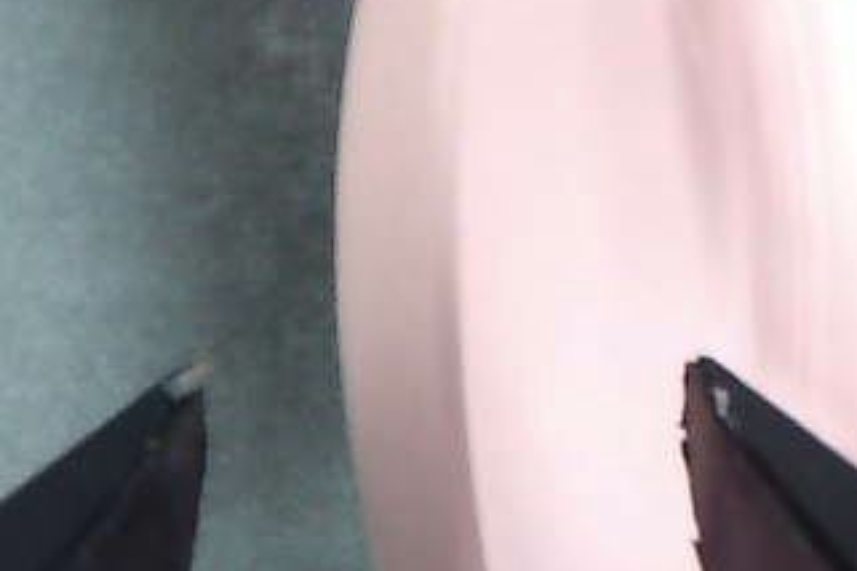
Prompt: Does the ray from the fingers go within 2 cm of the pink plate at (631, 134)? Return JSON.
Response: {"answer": false}

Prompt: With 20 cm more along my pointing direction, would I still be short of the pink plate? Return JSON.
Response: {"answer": false}

